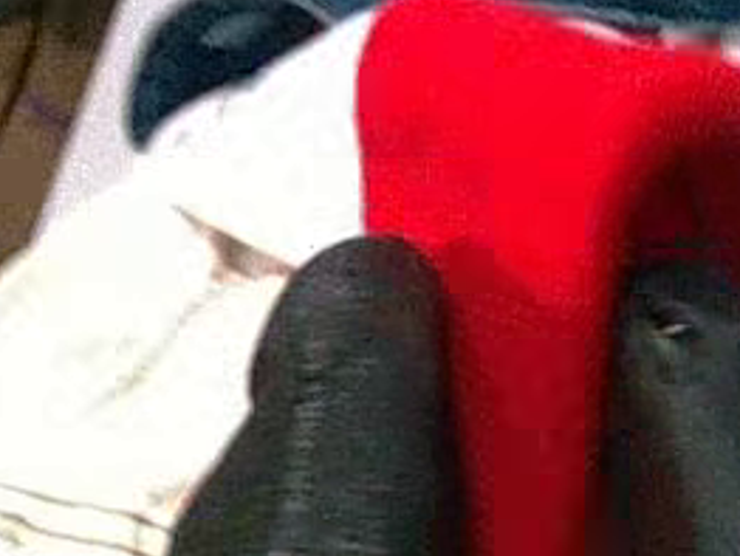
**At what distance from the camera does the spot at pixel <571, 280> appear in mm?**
74 mm.

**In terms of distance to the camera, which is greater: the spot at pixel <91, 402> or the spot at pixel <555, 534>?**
The spot at pixel <91, 402>.

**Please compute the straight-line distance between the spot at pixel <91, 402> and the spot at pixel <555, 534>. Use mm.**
225 mm.

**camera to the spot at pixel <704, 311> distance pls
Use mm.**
74 mm.

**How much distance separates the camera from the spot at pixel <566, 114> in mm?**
78 mm.

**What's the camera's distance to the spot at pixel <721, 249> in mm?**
90 mm.

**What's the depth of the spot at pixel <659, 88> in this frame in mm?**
75 mm.

